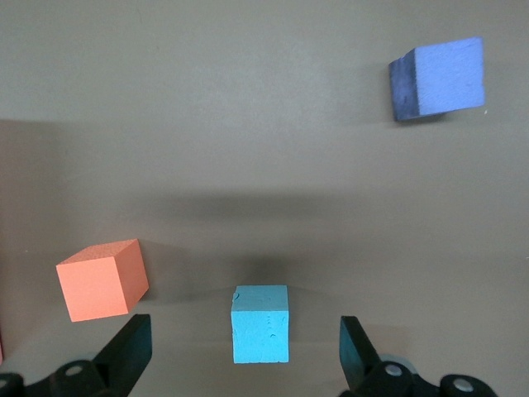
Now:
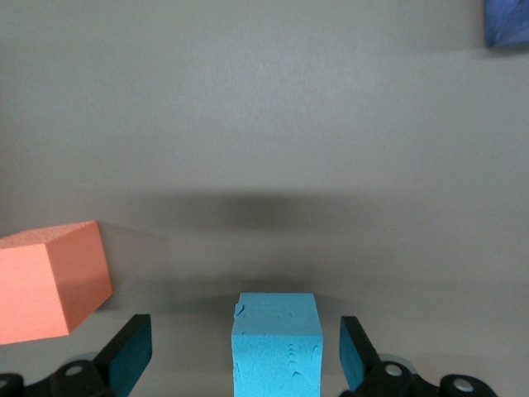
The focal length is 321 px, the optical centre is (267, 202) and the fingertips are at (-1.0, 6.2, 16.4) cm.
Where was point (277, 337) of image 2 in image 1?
[259, 312]
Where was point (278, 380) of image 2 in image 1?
[261, 340]
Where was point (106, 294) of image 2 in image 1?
[145, 288]
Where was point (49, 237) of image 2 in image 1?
[113, 252]
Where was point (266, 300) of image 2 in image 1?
[254, 290]
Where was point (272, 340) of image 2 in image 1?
[256, 314]
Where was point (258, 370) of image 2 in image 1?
[248, 334]
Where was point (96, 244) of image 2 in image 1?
[138, 255]
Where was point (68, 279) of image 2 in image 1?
[126, 279]
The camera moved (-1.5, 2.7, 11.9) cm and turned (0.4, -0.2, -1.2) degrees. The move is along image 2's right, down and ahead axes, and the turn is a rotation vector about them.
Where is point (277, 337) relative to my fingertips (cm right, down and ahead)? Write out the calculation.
Match in image 1: (259, 312)
Lens distortion: small
With the camera's turn undone = (259, 312) rotated by (-0.4, 0.2, 1.2) degrees = (258, 314)
Shift in y = 314 - 337 = -23 px
Pixels from centre = 314 - 202 = 112 px
Depth = (focal length * move down - pixels from centre * move ahead) / shift = (321 * 2.7 - 112 * 11.9) / (-23) = (866.7 - 1332.8) / (-23) = -466.1 / (-23) = 20.3 cm
Right of the camera = (x - centre x) * depth / focal length = (277 - 267) * 20.3 / 321 = 0.6 cm
Down from the camera = (y - centre y) * depth / focal length = (337 - 202) * 20.3 / 321 = 8.5 cm
From the fingertips = (right, down, depth) - fingertips = (0.6, 8.5, 20.3) - (-1.0, 6.2, 16.4) = (1.6, 2.3, 3.9) cm
Between the fingers? no
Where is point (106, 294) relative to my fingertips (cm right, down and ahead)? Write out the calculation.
Match in image 1: (145, 288)
Lens distortion: small
With the camera's turn undone = (145, 288) rotated by (-0.4, 0.2, 1.2) degrees = (144, 288)
Shift in x = 144 - 106 = 38 px
Pixels from centre = 144 - 267 = -123 px
Depth = (focal length * move right - pixels from centre * move ahead) / shift = (321 * (-1.5) - (-123) * 11.9) / 38 = (-481.5 - (-1463.7)) / 38 = 982.2 / 38 = 25.8 cm
Right of the camera = (x - centre x) * depth / focal length = (106 - 267) * 25.8 / 321 = -12.9 cm
Down from the camera = (y - centre y) * depth / focal length = (294 - 202) * 25.8 / 321 = 7.4 cm
From the fingertips = (right, down, depth) - fingertips = (-12.9, 7.4, 25.8) - (-1.0, 6.2, 16.4) = (-11.9, 1.2, 9.4) cm
Between the fingers? no
